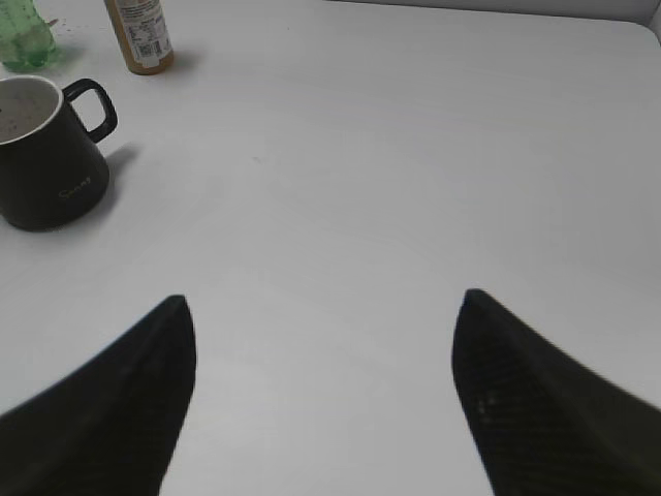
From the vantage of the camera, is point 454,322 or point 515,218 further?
point 515,218

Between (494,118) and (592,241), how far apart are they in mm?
156

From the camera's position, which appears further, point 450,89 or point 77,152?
point 450,89

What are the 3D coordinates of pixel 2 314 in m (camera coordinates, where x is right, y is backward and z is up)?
(-0.233, -0.361, -0.060)

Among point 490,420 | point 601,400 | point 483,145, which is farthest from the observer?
point 483,145

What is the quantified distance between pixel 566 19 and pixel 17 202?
0.597 m

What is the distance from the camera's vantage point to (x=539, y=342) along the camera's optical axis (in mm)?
94

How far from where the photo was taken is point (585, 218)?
410 millimetres

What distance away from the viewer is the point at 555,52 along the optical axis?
0.558 metres

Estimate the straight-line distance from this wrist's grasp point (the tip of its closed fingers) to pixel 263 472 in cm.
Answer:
21.2

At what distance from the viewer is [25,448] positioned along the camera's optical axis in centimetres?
6.5

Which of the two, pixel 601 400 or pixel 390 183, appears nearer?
pixel 601 400

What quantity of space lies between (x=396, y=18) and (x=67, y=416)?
0.613 meters

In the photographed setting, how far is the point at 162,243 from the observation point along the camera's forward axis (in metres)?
0.399

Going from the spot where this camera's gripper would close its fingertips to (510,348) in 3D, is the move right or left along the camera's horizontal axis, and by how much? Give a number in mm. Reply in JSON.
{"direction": "right", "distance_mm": 33}

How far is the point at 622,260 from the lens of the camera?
383 mm

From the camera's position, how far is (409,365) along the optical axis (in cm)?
33.4

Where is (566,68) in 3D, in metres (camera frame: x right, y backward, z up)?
(0.247, -0.539, 0.169)

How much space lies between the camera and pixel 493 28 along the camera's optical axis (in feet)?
1.938

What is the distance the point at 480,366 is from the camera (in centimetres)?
10.4

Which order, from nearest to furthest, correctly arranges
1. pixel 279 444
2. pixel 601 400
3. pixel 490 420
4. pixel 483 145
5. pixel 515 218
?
pixel 601 400, pixel 490 420, pixel 279 444, pixel 515 218, pixel 483 145

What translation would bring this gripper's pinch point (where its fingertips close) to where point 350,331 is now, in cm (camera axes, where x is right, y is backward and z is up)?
(1.4, -22.8, -4.5)

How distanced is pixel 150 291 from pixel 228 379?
0.093m

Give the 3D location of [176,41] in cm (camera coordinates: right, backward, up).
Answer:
(-17.8, -58.0, 21.3)

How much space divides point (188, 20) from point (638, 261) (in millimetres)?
536

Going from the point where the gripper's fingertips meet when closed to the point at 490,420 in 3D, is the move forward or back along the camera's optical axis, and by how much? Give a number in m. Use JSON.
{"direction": "back", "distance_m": 0.020}

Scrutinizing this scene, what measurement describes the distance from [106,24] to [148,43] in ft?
0.456
